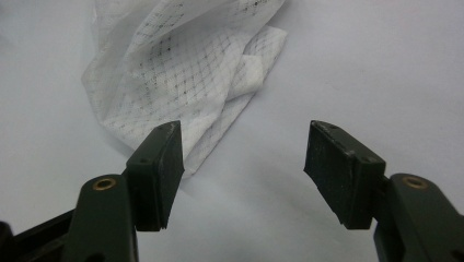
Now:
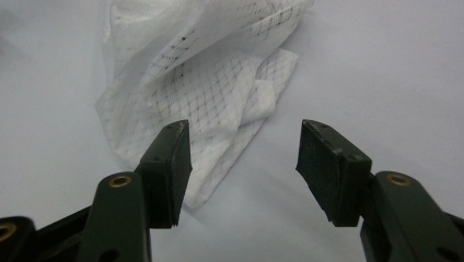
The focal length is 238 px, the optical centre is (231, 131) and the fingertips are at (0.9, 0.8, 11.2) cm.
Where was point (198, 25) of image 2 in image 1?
out of view
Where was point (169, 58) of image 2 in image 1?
[153, 26]
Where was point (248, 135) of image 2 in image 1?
[237, 110]
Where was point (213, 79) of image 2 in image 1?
[201, 54]
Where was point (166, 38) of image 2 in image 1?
[150, 6]
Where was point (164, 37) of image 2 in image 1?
[148, 5]
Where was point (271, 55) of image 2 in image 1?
[260, 32]
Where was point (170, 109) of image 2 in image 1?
[156, 81]
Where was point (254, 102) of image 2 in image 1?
[242, 76]
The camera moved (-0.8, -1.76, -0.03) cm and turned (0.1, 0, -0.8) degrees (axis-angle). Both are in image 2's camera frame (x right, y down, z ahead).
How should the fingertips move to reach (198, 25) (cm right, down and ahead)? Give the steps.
Same point in image 1: out of view, so can't triangulate
Depth ≈ 13.3 cm
Right of the camera = (x - centre x) × depth / focal length = (198 - 231) × 13.3 / 238 = -1.8 cm
Down from the camera = (y - centre y) × depth / focal length = (25 - 131) × 13.3 / 238 = -5.9 cm
From the fingertips = (right, down, depth) - fingertips = (-1.8, -5.9, 13.3) - (0.9, 0.8, 11.2) = (-2.7, -6.7, 2.1) cm
Would closing now pinch that exact spot? no
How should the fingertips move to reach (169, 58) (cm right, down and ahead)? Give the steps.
Same point in image 1: (153, 26)
Lens distortion: small
With the camera's turn undone = (153, 26) rotated by (-0.1, 0, 0.8) degrees = (155, 25)
Shift in y = 25 - 58 = -33 px
Pixels from centre = 25 - 131 = -106 px
Depth = (focal length × move down - pixels from centre × move ahead) / shift = (238 × (-1.76) - (-106) × (-0.03)) / (-33) = (-418.88 - 3.18) / (-33) = -422.06 / (-33) = 12.8 cm
Right of the camera = (x - centre x) × depth / focal length = (169 - 231) × 12.8 / 238 = -3.3 cm
Down from the camera = (y - centre y) × depth / focal length = (58 - 131) × 12.8 / 238 = -3.9 cm
From the fingertips = (right, down, depth) - fingertips = (-3.3, -3.9, 12.8) - (0.9, 0.8, 11.2) = (-4.2, -4.7, 1.6) cm
Would closing now pinch that exact spot? no
